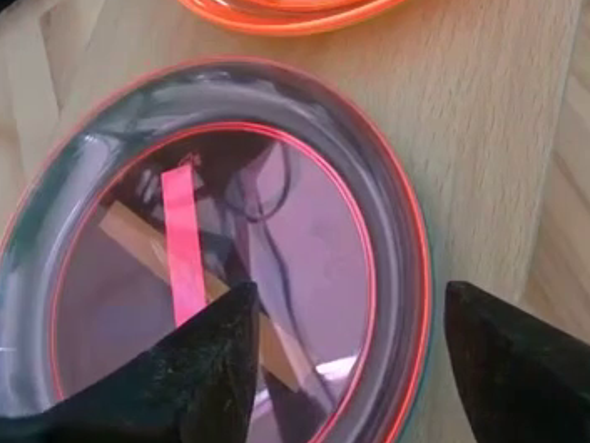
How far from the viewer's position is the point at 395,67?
0.17 m

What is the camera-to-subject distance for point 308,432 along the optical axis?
0.15m

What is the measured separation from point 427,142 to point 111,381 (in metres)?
0.12

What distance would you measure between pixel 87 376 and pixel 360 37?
0.484 ft

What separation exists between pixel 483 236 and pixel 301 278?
54 millimetres

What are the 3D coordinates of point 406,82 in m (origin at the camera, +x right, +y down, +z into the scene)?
(0.036, -0.044, 0.172)

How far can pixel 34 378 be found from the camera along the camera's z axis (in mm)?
186

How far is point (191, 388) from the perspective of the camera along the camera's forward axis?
0.06 meters

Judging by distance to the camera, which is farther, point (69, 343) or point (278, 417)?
point (69, 343)

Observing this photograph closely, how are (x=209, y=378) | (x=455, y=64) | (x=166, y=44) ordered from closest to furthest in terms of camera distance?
(x=209, y=378) → (x=455, y=64) → (x=166, y=44)

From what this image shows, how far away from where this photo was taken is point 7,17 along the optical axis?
0.53 m

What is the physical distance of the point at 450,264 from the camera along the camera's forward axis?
151 millimetres

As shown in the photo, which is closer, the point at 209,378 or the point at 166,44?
the point at 209,378

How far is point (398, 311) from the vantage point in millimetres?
142

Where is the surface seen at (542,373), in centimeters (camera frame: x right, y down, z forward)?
(3.3, 2.0, 7.1)

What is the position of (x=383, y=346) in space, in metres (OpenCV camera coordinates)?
(0.023, 0.033, 0.143)

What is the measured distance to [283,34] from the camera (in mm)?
180

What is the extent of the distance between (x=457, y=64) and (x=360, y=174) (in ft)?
0.16

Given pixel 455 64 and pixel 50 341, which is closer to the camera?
pixel 455 64

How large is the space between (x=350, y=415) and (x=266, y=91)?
103mm

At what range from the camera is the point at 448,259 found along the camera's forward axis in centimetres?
15.2

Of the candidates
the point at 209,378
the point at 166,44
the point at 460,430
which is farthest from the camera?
the point at 166,44

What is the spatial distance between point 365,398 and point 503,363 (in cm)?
6.6
